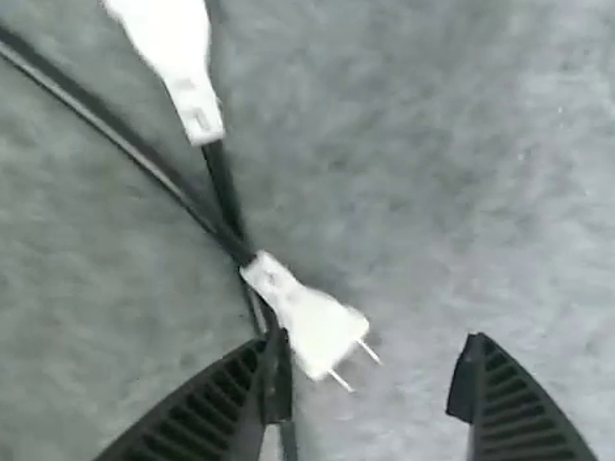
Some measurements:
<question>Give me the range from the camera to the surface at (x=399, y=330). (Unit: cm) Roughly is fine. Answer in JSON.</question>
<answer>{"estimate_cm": 19}</answer>
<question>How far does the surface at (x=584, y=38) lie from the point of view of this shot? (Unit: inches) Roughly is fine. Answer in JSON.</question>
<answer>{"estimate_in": 8}</answer>
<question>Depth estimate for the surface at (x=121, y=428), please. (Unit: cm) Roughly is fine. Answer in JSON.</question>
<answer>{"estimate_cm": 17}</answer>
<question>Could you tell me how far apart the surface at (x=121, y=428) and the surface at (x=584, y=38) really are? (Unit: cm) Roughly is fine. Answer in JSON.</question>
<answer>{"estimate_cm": 19}</answer>
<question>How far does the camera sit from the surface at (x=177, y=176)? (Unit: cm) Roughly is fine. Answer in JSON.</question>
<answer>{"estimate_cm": 16}</answer>
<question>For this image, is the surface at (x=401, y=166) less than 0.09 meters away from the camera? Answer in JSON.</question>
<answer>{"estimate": false}</answer>
